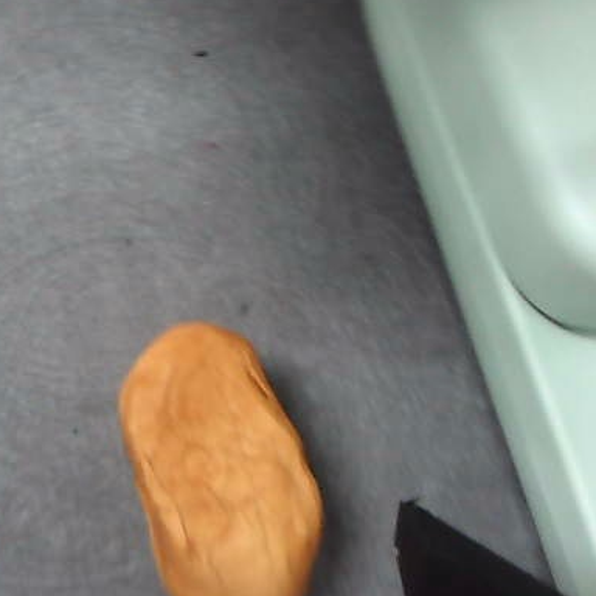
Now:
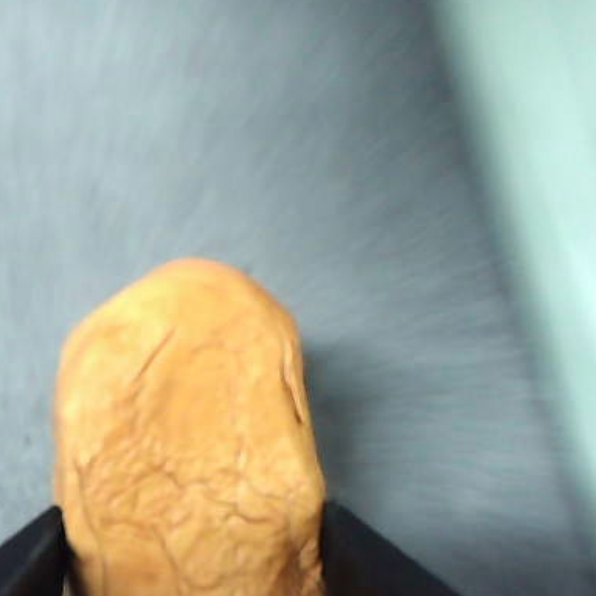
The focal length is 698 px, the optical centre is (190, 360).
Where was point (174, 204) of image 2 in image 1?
[191, 252]
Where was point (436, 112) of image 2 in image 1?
[392, 189]
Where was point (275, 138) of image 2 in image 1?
[269, 205]
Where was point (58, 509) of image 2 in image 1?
on the gripper
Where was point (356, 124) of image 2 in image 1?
[331, 197]
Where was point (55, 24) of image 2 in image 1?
[101, 115]
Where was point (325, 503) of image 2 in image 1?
on the gripper
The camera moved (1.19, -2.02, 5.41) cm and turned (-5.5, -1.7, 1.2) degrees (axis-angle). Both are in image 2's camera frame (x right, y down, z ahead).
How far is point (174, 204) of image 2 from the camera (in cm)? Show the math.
In image 1: (191, 252)
Lens distortion: small
Without the rotation = (191, 252) rotated by (5.5, 1.7, -1.2) degrees = (209, 182)
Parallax in x = 209 − 174 = 35 px
Pixels from centre = 209 − 190 = 19 px
Depth = (focal length × move right − pixels from centre × move ahead) / parallax = (698 × 1.19 − 19 × 5.41) / 35 = (830.62 − 102.79) / 35 = 727.83 / 35 = 20.8 cm
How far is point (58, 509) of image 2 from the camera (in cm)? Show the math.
In image 1: it moves with the camera, so can't triangulate
Depth by eye ≈ 11.8 cm
